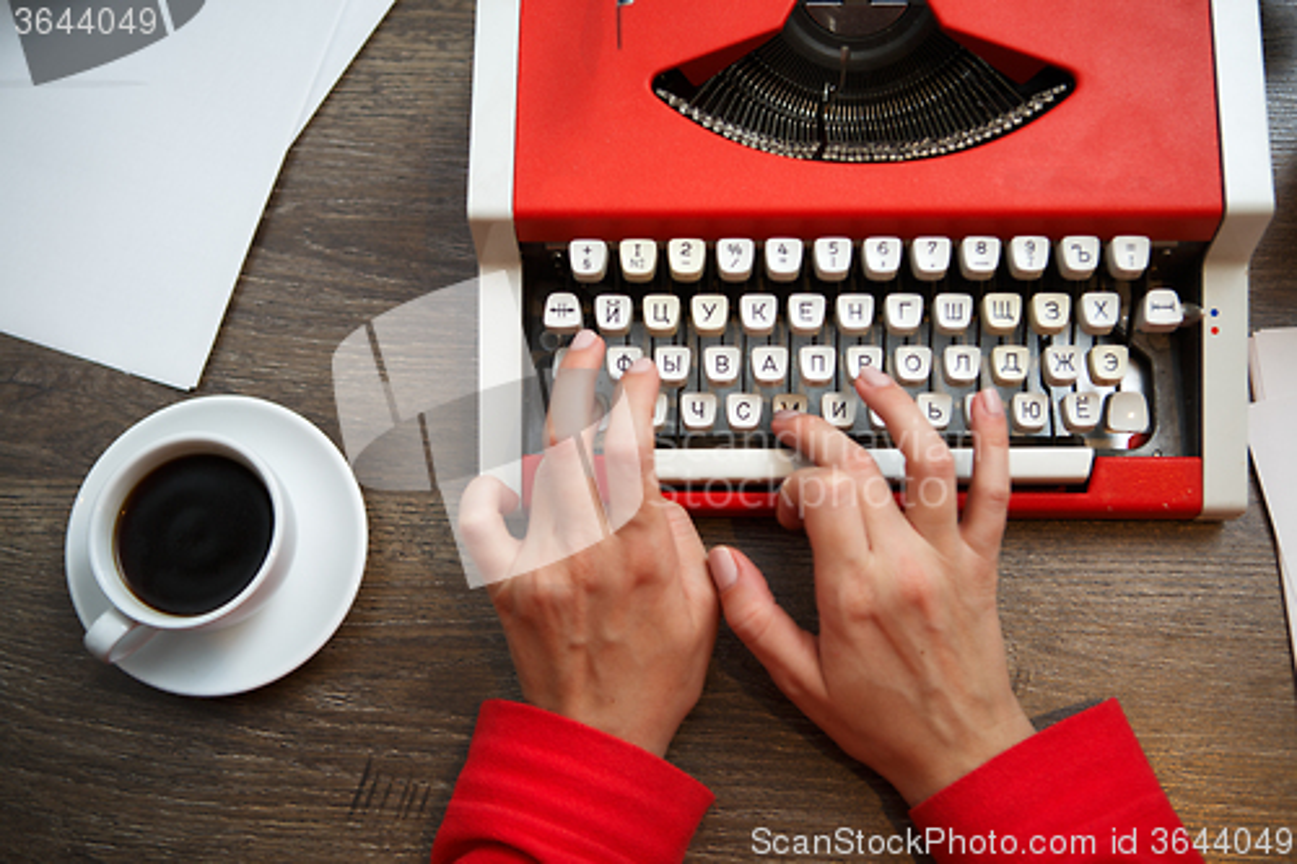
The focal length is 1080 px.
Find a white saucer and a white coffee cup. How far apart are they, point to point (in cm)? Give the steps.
White saucer: at (302, 585), depth ≈ 43.7 cm
White coffee cup: at (185, 540), depth ≈ 41.7 cm
Gap across the image ≈ 4.4 cm
Depth gap = 43.7 − 41.7 = 2.0 cm
Straight-line distance = √(gap across the image² + depth gap²) = √(4.4² + 2.0²) = 4.8 cm
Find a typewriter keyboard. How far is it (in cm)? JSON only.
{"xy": [893, 320], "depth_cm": 42.7}
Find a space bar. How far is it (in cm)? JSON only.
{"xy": [883, 457], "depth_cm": 43.1}
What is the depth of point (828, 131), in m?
0.460
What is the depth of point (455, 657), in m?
0.452
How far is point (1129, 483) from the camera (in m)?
0.435
